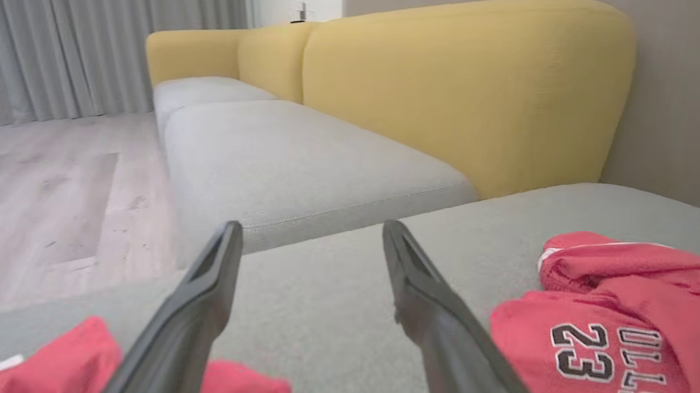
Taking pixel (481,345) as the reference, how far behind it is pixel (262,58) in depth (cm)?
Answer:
193.5cm.
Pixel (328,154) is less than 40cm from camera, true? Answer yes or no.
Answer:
No.
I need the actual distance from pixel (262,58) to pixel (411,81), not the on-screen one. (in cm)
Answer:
133.0cm.
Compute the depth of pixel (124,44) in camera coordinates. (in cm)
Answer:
288.4cm.
